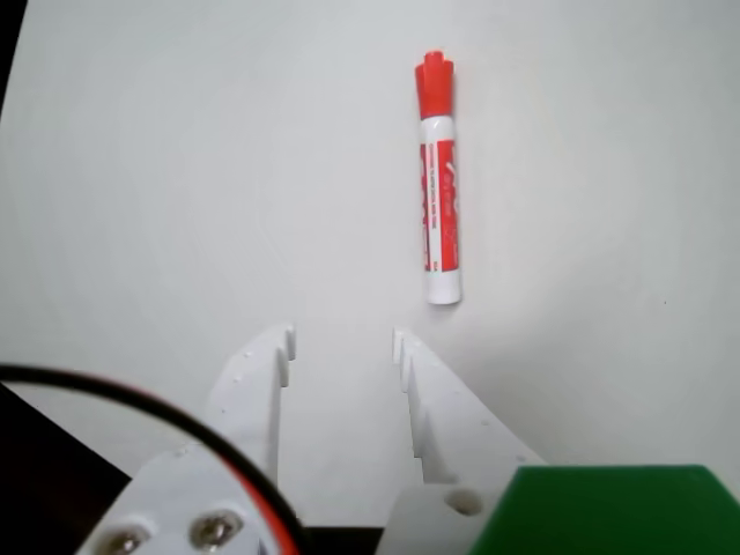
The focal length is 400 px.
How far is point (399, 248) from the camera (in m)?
0.21
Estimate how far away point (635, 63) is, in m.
0.17
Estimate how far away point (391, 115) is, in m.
0.20
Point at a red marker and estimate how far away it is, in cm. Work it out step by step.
Location: (439, 182)
Endpoints: (433, 51), (443, 304)
Span in the image = √((443 − 433)² + (304 − 51)²) = 253 px
Real span ≈ 11.7 cm
Depth = focal length × real span ÷ span in the image = 400 × 11.7 ÷ 253 = 18.5 cm
